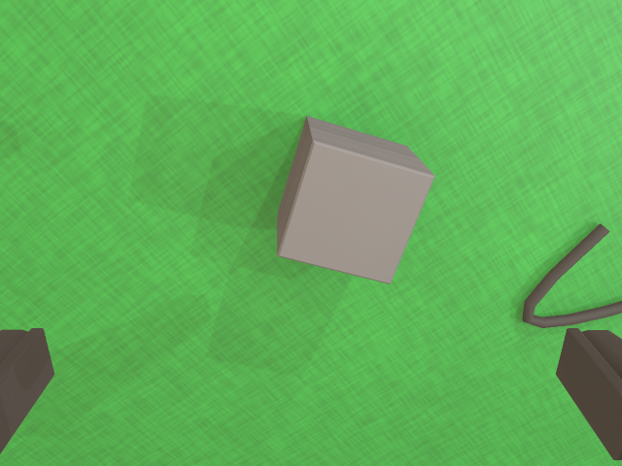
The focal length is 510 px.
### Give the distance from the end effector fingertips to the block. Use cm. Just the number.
6.4

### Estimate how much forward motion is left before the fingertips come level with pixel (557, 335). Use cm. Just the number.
10.4

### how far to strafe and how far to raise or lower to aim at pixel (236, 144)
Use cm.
left by 2.5, up by 1.6

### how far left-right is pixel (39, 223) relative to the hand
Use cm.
left by 9.9

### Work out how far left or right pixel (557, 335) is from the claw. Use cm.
right by 10.9

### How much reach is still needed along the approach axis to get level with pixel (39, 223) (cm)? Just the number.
9.4

